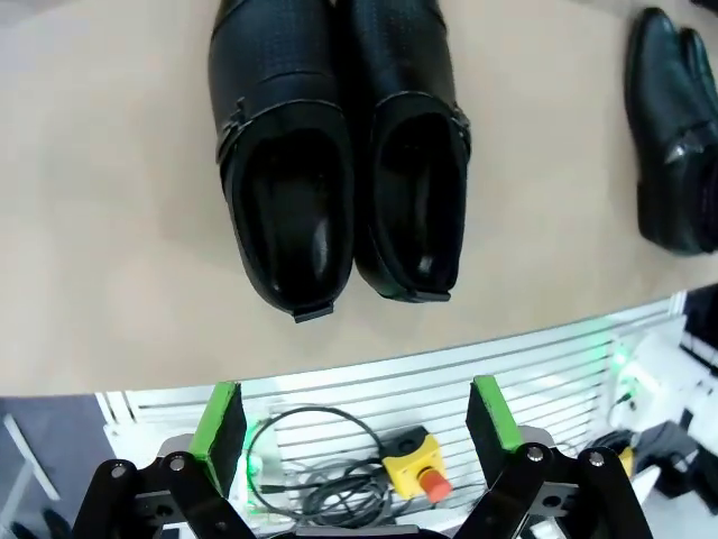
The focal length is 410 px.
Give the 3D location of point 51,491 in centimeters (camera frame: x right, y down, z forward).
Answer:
(-134.8, 94.5, 123.0)

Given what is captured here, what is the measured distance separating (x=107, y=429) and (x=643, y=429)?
0.920 m

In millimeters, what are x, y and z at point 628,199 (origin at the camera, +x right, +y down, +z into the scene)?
(299, -84, 375)

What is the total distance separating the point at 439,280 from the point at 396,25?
165 mm

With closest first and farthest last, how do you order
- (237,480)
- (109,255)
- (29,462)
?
(109,255)
(237,480)
(29,462)

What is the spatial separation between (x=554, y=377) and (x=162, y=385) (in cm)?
58.4

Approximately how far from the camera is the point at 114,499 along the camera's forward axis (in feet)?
0.251

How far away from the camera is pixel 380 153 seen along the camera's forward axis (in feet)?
0.686

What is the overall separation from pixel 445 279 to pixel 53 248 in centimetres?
29.9

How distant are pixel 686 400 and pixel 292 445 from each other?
642 mm

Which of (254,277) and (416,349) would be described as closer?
(254,277)

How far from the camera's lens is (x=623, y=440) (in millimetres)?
697

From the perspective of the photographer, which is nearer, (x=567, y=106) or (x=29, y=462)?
(x=567, y=106)

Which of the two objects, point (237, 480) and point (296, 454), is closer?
point (237, 480)

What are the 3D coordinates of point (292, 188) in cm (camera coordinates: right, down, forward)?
(-3.9, -5.2, 23.4)

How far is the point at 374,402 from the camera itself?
542mm

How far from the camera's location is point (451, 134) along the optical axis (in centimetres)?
21.7

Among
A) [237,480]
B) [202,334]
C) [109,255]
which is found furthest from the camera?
[237,480]

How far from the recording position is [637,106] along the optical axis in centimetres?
32.5

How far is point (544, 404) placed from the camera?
0.627 m

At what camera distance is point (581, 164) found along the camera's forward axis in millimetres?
348

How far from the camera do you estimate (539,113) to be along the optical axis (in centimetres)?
32.2

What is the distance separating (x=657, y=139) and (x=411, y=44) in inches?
11.28
